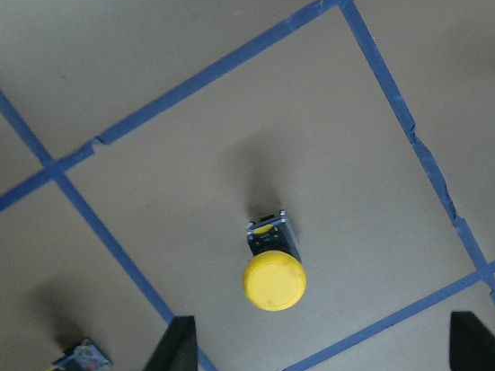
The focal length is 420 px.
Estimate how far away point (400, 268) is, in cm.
33.2
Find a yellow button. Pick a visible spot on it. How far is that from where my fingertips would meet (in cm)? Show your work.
Where the fingertips would meet: pixel (320, 323), depth: about 16.0 cm
Yellow button: pixel (274, 276), depth: about 24.8 cm
Forward = object depth - fingertip depth = 24.8 - 16.0 = 8.8 cm
Right of the fingertips: about -2.1 cm
Down from the fingertips: about 0.3 cm
Distance = sqrt(forward^2 + right^2 + down^2) = sqrt(8.8^2 + (-2.1)^2 + 0.3^2) = 9.1 cm
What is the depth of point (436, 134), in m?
0.304
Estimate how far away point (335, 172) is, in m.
0.310
